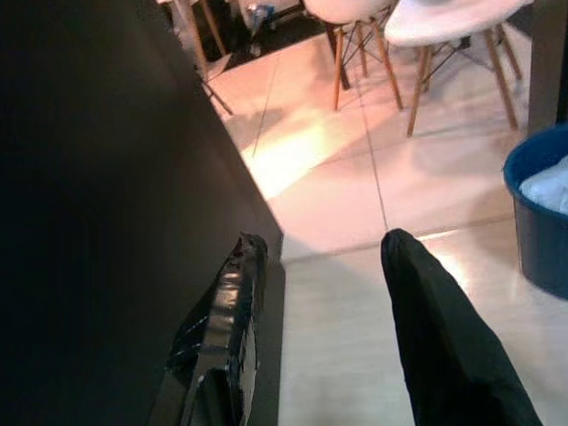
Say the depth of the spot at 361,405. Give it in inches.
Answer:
30.7in
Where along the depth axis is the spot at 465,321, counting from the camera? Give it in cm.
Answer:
6.9cm
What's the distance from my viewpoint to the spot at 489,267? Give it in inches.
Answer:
35.4in
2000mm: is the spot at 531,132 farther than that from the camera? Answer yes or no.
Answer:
no
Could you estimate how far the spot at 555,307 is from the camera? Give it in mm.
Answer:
796mm
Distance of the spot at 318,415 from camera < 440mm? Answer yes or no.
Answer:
no
